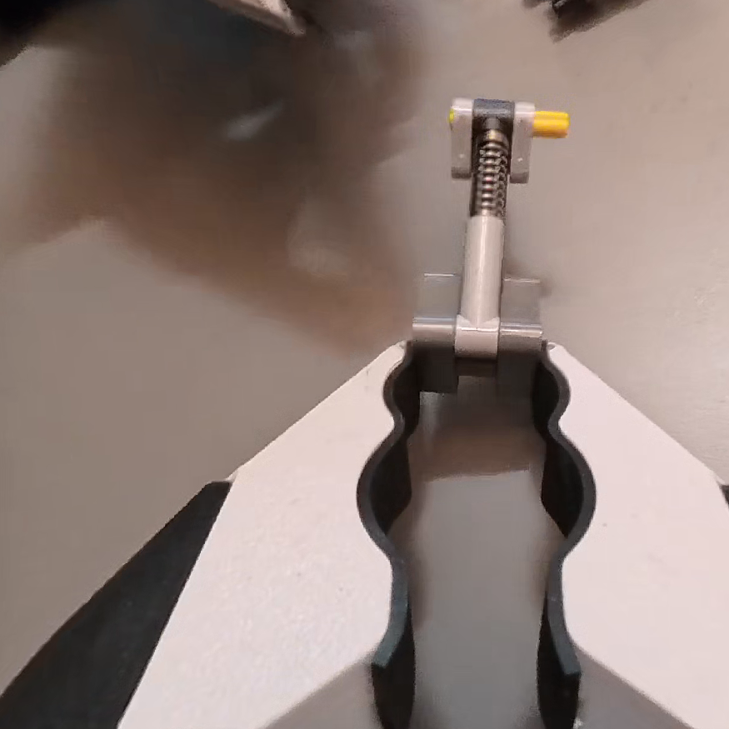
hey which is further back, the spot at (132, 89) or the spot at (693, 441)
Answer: The spot at (132, 89).
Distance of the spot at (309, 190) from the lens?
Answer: 20.7 cm.
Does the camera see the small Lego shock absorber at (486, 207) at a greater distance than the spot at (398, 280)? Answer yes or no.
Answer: No.
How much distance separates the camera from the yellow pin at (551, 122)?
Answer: 13.4 cm.
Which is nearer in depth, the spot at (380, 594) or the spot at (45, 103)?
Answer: The spot at (380, 594).
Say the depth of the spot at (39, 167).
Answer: 25.8 cm.
